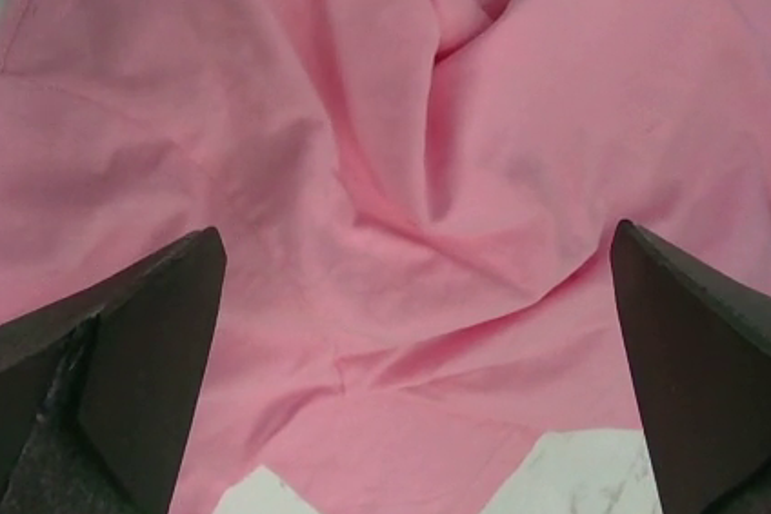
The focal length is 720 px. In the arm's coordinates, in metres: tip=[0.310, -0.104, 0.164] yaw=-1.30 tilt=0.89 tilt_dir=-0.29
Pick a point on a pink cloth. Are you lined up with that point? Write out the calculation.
Pink cloth: pixel (417, 153)
Going straight down, the gripper lands at: (206, 153)
Error right in the picture ≈ 0.075 m
Error up in the picture ≈ -0.002 m
Picture right, in the arm's axes = (cos(yaw), sin(yaw)) = (cos(-1.30), sin(-1.30)) = (0.267, -0.964)
Picture up, in the arm's axes = (-sin(yaw), cos(yaw)) = (0.964, 0.267)
Move = error right × picture right + error up × picture up = 0.075 × (0.267, -0.964) + (-0.002) × (0.964, 0.267) = (0.018, -0.073) m
Goal = tip + move = (0.310, -0.104) + (0.018, -0.073) = (0.328, -0.177) m
Length of the move = √(0.018² + (-0.073)²) = 0.075 m
Lined up (within 0.02 m)? 0.075 ≥ 0.02, so no
